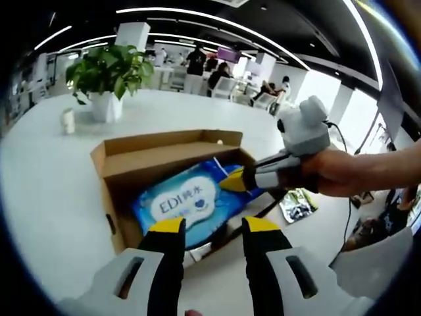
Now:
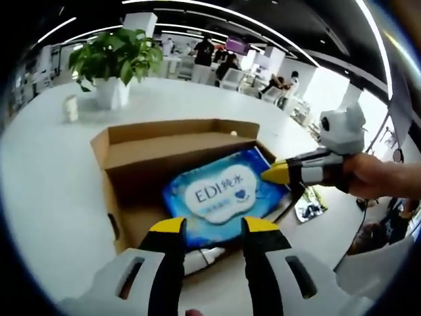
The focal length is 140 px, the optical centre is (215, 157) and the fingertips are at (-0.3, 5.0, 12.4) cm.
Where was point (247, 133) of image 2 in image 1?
[232, 141]
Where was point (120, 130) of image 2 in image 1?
[115, 143]
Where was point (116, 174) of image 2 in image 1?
[113, 181]
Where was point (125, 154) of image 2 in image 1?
[120, 164]
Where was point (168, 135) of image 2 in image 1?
[159, 147]
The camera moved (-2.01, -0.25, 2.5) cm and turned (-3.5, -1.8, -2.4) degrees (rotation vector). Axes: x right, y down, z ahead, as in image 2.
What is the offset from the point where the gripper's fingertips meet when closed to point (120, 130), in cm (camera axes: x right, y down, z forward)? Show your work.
Same point in image 1: (115, 143)
Lens distortion: too large to triangulate
Depth ≈ 25.0 cm
Right of the camera ≈ -20.6 cm
Down from the camera ≈ -5.9 cm
Offset = (right, down, depth) − fingertips = (-20.6, -5.9, 25.0) − (-0.3, 5.0, 12.4) = (-20.3, -10.9, 12.6) cm
Would closing now pinch that exact spot? no
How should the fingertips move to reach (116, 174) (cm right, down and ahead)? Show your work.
Same point in image 1: (113, 181)
Lens distortion: too large to triangulate
Depth ≈ 14.9 cm
Right of the camera ≈ -12.9 cm
Down from the camera ≈ 2.2 cm
Offset = (right, down, depth) − fingertips = (-12.9, 2.2, 14.9) − (-0.3, 5.0, 12.4) = (-12.6, -2.8, 2.5) cm
Would closing now pinch that exact spot? no
